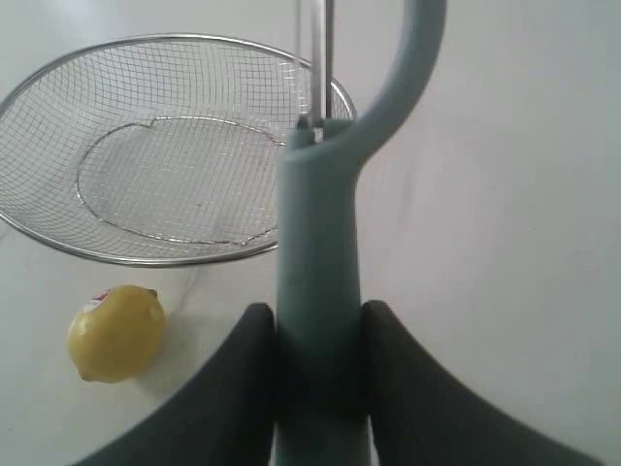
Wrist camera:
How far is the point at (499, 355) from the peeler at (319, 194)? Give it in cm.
26.7
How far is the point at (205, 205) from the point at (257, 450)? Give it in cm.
33.4
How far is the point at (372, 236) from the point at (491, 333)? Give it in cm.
10.9
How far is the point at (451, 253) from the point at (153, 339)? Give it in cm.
22.2
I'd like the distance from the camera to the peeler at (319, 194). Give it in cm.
10.2
